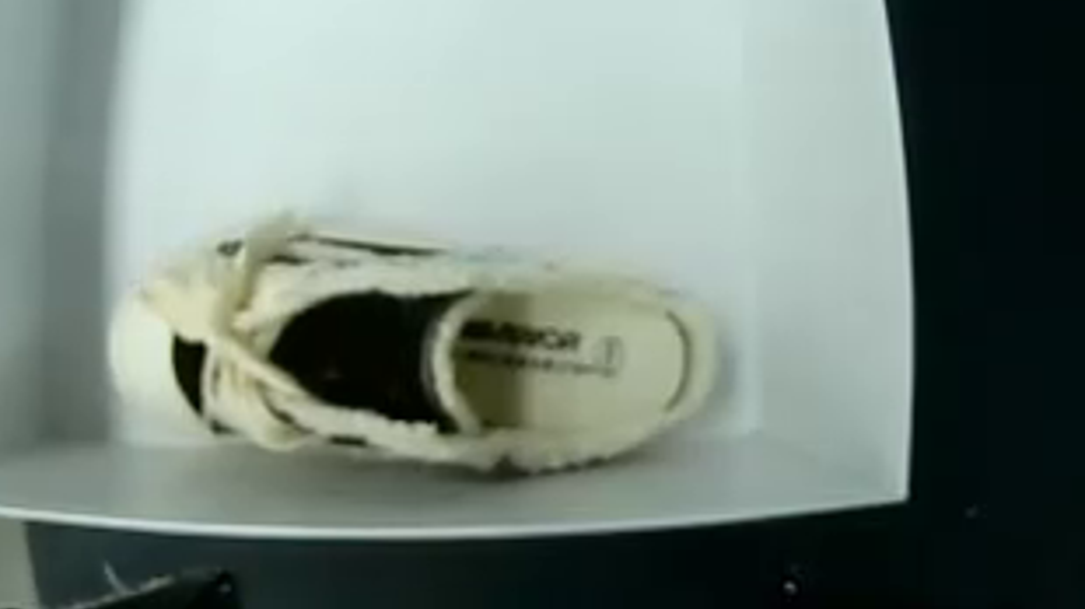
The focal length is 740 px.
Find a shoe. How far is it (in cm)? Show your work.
Location: (285, 341)
Endpoints: (395, 458), (428, 250)
Apparent span = sqrt((428 - 395)^2 + (458 - 250)^2) = 211 px
Real span: about 7.5 cm
Distance = focal length * real span / apparent span = 740 * 7.5 / 211 = 26.3 cm
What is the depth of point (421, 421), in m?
0.270
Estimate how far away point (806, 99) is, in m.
0.270
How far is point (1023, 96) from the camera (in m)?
0.344
